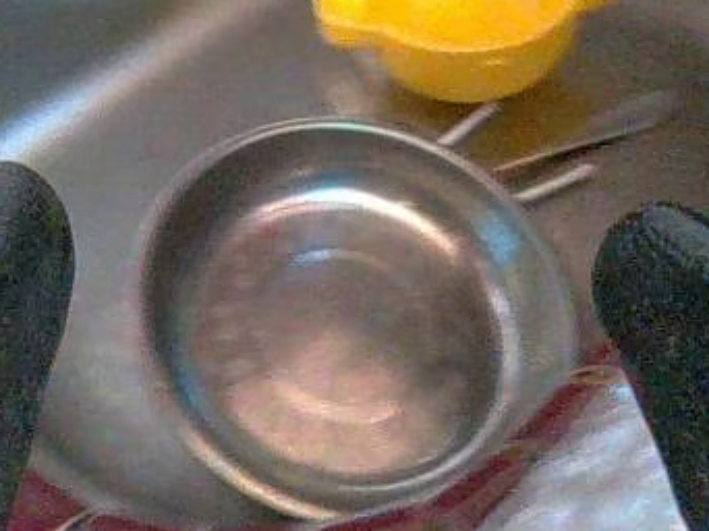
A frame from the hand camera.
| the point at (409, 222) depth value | 14.1 inches |
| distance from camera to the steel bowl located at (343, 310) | 14.0 inches |
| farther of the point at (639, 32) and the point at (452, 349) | the point at (639, 32) |
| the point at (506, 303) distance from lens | 13.4 inches |
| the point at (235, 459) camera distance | 12.3 inches |
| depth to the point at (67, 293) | 3.9 inches |
